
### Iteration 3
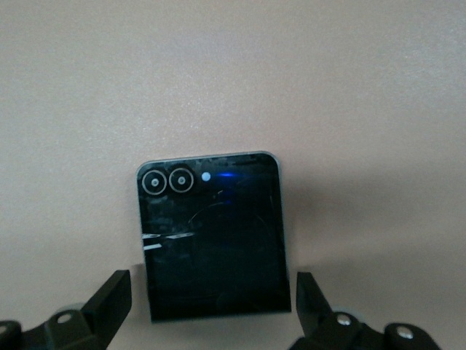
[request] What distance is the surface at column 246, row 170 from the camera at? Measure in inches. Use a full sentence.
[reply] The surface at column 246, row 170 lies at roughly 5.7 inches from the camera.
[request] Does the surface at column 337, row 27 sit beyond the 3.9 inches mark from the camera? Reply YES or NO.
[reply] YES

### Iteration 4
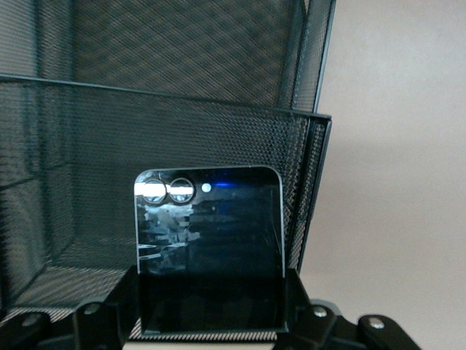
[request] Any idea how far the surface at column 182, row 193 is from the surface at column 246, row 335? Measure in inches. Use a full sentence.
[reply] Measured in 3D, the distance from the surface at column 182, row 193 to the surface at column 246, row 335 is 6.0 inches.
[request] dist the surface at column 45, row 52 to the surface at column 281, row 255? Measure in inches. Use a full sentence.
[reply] distance from the surface at column 45, row 52 to the surface at column 281, row 255 is roughly 10.7 inches

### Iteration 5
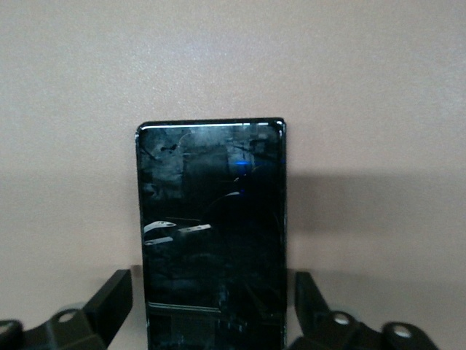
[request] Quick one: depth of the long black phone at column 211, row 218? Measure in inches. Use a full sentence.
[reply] The image puts the long black phone at column 211, row 218 at a depth of 5.3 inches.

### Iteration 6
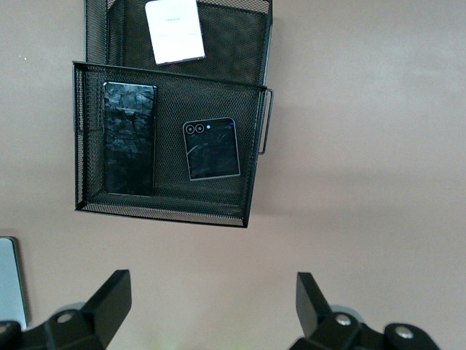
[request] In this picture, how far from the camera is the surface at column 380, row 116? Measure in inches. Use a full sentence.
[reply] Along the camera's viewing axis, the surface at column 380, row 116 is 20.7 inches out.
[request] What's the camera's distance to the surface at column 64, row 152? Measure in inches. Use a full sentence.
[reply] From the viewpoint of this photo, the surface at column 64, row 152 is 20.5 inches away.
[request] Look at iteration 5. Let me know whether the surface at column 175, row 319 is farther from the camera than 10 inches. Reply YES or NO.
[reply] NO
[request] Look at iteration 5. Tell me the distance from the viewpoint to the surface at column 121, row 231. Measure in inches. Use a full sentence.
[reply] The estimated depth of the surface at column 121, row 231 from the camera is 5.9 inches.
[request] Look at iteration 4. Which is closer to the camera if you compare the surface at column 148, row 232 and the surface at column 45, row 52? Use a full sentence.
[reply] From the camera's viewpoint, the closer of the surface at column 148, row 232 and the surface at column 45, row 52 is the surface at column 148, row 232.
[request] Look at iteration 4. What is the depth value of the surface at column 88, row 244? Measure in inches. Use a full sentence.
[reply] The camera is separated from the surface at column 88, row 244 by 13.8 inches.
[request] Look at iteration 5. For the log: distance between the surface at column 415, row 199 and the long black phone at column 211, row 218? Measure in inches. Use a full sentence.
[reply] distance from the surface at column 415, row 199 to the long black phone at column 211, row 218 is roughly 4.0 inches
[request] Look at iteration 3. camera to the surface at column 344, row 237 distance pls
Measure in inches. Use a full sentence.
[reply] The surface at column 344, row 237 has a depth from the camera of 6.0 inches.
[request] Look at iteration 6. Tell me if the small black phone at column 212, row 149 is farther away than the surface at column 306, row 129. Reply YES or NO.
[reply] NO
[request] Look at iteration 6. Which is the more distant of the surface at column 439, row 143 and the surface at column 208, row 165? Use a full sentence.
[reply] Checking the surface at column 439, row 143 against the surface at column 208, row 165, the farther from the camera turns out to be the surface at column 439, row 143.
